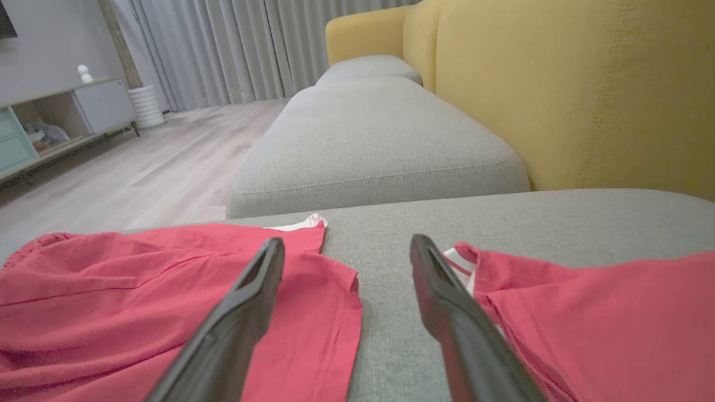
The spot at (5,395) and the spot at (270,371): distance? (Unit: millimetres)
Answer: approx. 152 mm
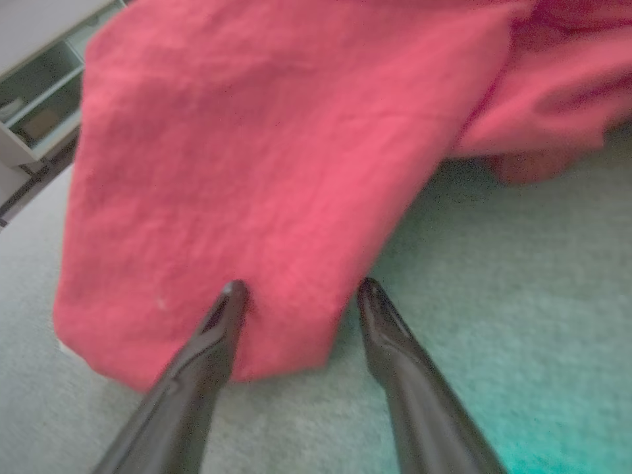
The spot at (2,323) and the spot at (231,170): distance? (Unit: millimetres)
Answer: approx. 234 mm
